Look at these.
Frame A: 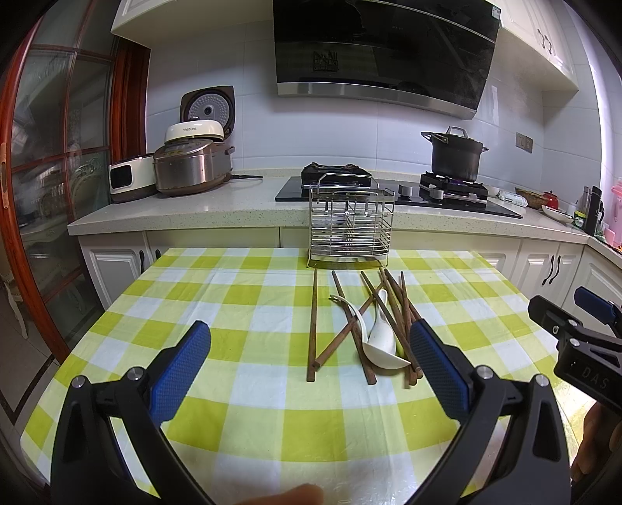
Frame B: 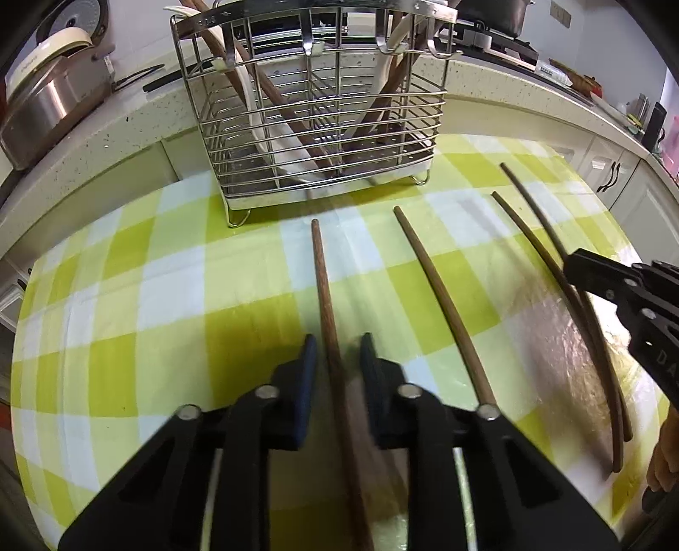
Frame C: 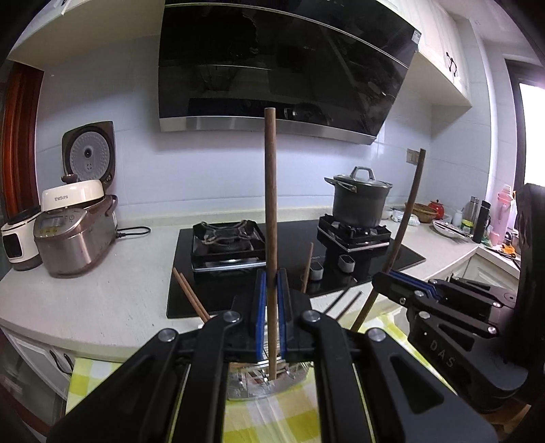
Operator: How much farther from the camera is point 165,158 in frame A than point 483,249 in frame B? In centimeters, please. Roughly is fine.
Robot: 46
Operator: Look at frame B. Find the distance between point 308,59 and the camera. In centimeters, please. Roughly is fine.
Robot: 14
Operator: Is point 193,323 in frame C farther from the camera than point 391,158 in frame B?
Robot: Yes
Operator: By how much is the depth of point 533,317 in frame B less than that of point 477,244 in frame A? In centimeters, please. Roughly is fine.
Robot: 41
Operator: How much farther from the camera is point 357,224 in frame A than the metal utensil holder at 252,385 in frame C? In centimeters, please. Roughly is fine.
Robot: 16
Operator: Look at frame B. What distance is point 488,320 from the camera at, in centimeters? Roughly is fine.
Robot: 14
